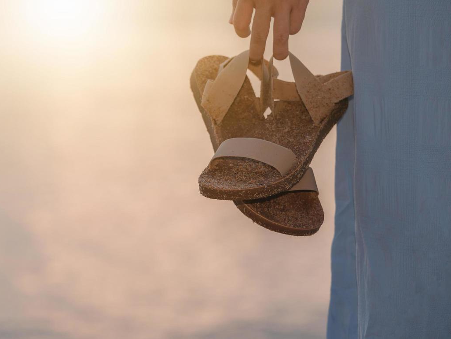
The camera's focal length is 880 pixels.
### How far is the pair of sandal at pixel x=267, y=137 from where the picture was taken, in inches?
44.3 inches

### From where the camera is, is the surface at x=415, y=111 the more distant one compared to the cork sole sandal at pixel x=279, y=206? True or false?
False

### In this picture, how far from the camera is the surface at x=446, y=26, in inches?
32.4 inches

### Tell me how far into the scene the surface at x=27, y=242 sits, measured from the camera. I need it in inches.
64.4 inches

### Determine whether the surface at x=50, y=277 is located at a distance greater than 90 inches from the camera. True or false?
False

